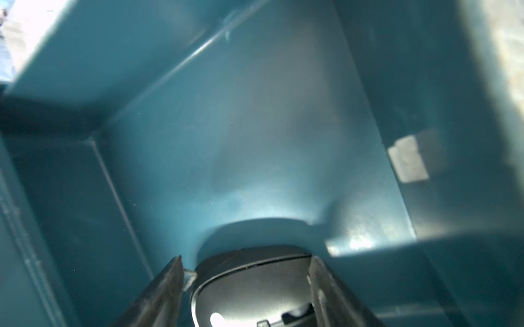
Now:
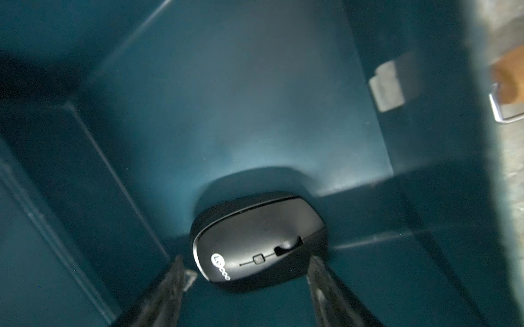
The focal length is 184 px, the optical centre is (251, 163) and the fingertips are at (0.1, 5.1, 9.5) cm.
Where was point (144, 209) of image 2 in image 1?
[147, 247]
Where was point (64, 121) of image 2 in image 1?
[83, 155]
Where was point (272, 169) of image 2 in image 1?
[282, 221]
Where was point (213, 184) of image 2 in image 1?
[220, 230]
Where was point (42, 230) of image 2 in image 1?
[36, 279]
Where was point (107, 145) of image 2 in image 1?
[119, 180]
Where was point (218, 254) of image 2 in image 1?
[218, 315]
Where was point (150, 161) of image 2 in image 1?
[160, 201]
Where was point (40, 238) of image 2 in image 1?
[32, 289]
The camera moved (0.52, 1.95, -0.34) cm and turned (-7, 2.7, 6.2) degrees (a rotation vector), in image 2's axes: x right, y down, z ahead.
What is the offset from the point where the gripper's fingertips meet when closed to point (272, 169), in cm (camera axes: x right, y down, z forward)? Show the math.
Same point in image 1: (282, 221)
Lens distortion: small, but non-square pixels can throw off triangulation
Estimated depth ≈ 12.4 cm
Right of the camera = (x - centre x) · depth / focal length = (272 - 251) · 12.4 / 184 = 1.4 cm
Down from the camera = (y - centre y) · depth / focal length = (169 - 163) · 12.4 / 184 = 0.4 cm
From the fingertips = (right, down, depth) - fingertips = (1.4, 0.4, 12.4) - (0.1, 5.1, 9.5) = (1.3, -4.7, 2.9) cm
If I closed now, would that point be between the fingertips? no
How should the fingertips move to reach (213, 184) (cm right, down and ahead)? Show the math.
Same point in image 1: (220, 230)
Lens distortion: small, but non-square pixels can throw off triangulation
Estimated depth ≈ 13.9 cm
Right of the camera = (x - centre x) · depth / focal length = (213 - 251) · 13.9 / 184 = -2.9 cm
Down from the camera = (y - centre y) · depth / focal length = (184 - 163) · 13.9 / 184 = 1.6 cm
From the fingertips = (right, down, depth) - fingertips = (-2.9, 1.6, 13.9) - (0.1, 5.1, 9.5) = (-3.0, -3.5, 4.4) cm
If I closed now, would that point be between the fingertips? no
